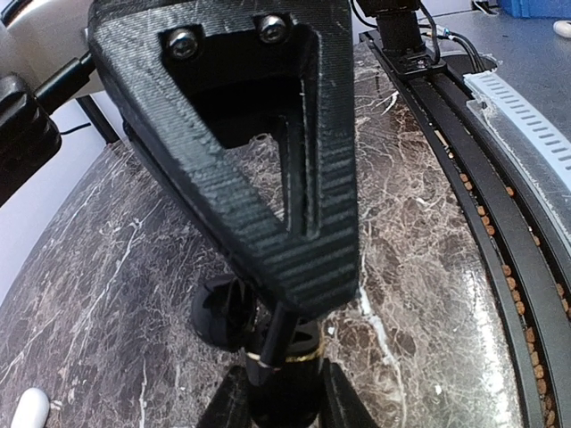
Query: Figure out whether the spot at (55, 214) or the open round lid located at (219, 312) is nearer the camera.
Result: the open round lid located at (219, 312)
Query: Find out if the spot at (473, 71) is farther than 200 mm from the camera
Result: yes
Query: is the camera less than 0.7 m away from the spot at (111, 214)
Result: yes
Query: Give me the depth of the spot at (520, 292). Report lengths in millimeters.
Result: 135 mm
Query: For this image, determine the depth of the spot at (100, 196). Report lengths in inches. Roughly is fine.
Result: 19 in
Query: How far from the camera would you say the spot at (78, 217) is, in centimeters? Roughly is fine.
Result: 47 cm
